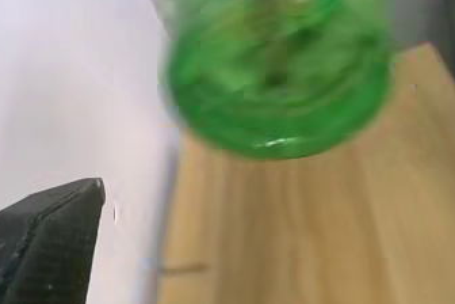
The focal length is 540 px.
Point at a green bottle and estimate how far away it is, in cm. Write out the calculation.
Position in the image: (278, 68)
Edge pixels: (172, 35), (387, 35)
Size in the image = 387 − 172 = 215 px
Actual size ≈ 4.2 cm
Depth = focal length × actual size / size in the image = 540 × 4.2 / 215 = 10.5 cm
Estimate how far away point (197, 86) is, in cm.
10.5
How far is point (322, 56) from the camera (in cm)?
10.3
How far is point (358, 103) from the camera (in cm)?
10.8
